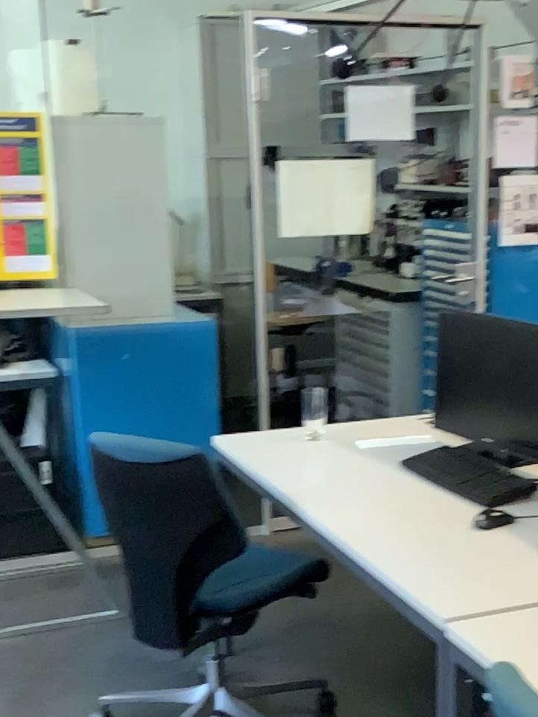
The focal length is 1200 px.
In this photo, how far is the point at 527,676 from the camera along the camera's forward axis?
76.9 inches

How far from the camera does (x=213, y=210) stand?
4.98 m

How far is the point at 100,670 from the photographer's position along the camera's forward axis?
371 cm

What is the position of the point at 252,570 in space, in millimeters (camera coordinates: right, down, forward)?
(-45, 564, 3170)

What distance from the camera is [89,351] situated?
4.78 metres

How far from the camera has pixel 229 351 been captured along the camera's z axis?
4.92 m

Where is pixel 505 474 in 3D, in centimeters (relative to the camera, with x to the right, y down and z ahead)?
(61, 30, 305)

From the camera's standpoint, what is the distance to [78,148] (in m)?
4.66

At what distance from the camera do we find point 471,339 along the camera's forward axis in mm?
3435

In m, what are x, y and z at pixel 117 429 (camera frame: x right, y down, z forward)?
(-0.60, 0.29, 4.83)

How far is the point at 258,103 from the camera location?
4.80 m

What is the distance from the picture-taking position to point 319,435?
148 inches
